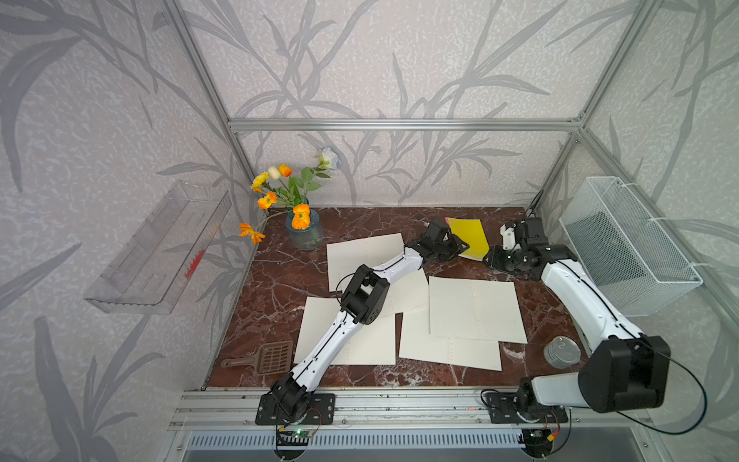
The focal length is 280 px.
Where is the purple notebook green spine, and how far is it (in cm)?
(480, 309), 92.9 cm
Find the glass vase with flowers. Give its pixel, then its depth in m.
(282, 189), 0.959 m
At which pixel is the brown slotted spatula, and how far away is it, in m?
(285, 349), 0.847 m
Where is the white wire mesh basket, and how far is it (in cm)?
(645, 278), 60.7 cm
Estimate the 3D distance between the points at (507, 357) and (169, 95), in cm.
117.8
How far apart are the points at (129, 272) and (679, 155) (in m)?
1.281
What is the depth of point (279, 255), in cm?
108.2
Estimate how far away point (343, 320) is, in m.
0.697
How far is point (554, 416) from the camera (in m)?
0.735
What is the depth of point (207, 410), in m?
0.768
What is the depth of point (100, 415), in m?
0.561
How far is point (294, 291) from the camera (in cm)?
97.9
